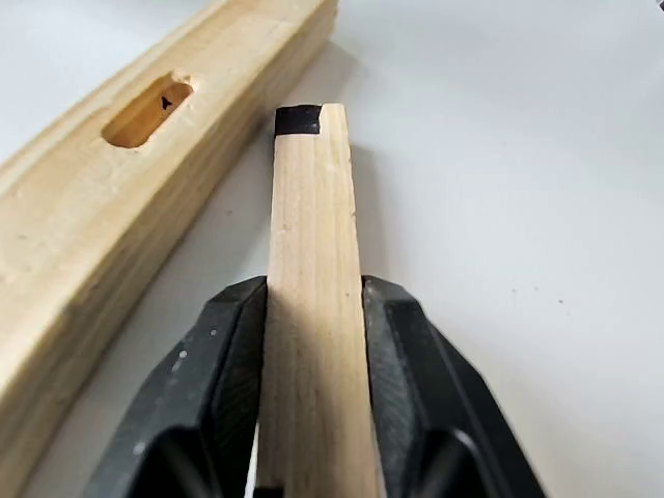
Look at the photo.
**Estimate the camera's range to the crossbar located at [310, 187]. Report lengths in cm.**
11.1 cm from the camera.

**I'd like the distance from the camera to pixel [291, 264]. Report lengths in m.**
Estimated at 0.097 m.

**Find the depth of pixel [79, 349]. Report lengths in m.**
About 0.081 m from the camera.

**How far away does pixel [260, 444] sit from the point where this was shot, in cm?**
Pixel [260, 444] sits about 7.2 cm away.

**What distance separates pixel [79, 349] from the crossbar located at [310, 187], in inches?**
3.2 in

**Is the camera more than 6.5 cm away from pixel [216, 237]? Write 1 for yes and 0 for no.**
1

